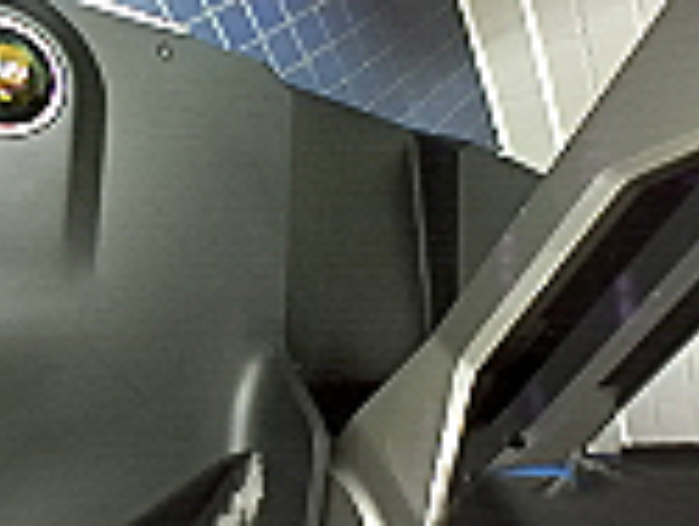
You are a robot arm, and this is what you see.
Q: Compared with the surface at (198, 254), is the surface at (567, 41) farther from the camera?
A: Yep.
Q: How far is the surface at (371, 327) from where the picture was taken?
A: 428 millimeters.
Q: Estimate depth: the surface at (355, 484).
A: 285 millimeters.
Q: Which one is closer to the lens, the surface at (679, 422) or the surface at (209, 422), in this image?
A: The surface at (209, 422).
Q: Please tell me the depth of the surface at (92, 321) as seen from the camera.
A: 249 millimeters.
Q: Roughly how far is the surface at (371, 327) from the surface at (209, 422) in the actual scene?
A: 177 millimeters.
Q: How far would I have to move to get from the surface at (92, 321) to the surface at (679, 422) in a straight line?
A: 1368 millimeters.
